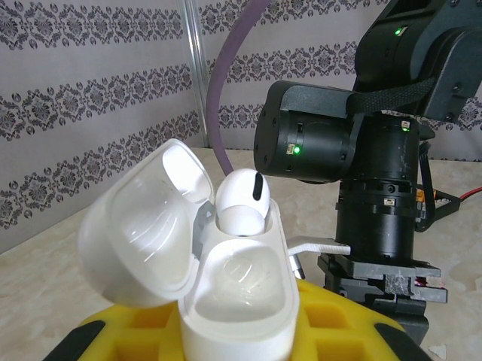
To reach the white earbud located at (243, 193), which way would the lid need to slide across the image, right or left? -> right
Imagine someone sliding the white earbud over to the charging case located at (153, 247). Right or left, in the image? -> left
